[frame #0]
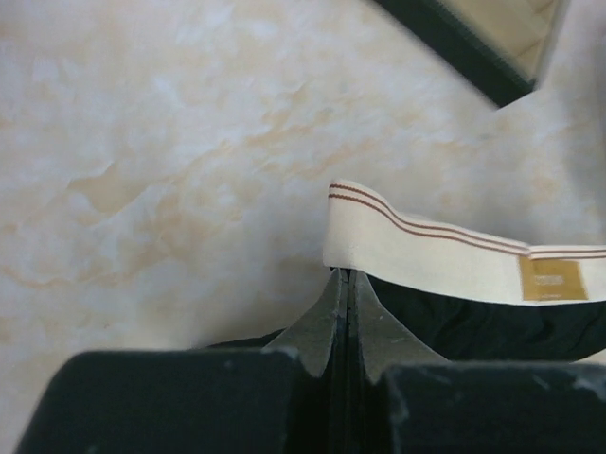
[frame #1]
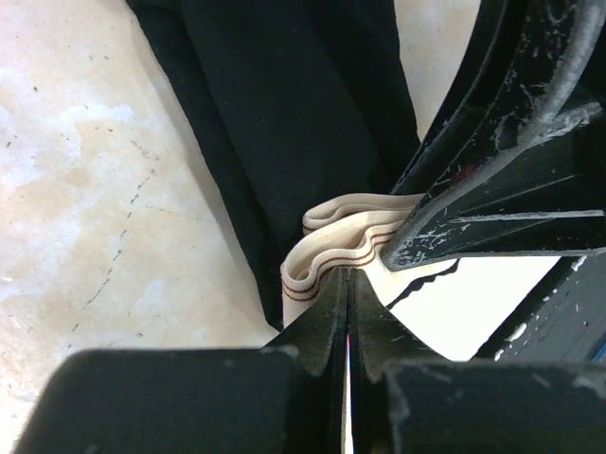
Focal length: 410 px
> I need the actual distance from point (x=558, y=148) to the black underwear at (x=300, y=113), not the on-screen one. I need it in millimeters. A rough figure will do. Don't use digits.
Eighty-nine millimetres
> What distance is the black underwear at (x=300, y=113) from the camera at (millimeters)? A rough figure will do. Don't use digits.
One hundred fifty-six millimetres
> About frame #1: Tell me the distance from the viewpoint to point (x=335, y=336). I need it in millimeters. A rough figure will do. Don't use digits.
Eighty-nine millimetres
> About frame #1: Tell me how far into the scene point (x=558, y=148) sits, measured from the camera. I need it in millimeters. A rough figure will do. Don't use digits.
One hundred seven millimetres
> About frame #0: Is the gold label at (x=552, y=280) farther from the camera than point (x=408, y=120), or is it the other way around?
Point (x=408, y=120)
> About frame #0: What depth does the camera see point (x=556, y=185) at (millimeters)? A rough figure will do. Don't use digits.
Four hundred four millimetres
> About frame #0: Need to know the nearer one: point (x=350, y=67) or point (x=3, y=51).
Point (x=3, y=51)
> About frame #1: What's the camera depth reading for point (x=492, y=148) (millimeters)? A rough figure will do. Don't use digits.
One hundred two millimetres
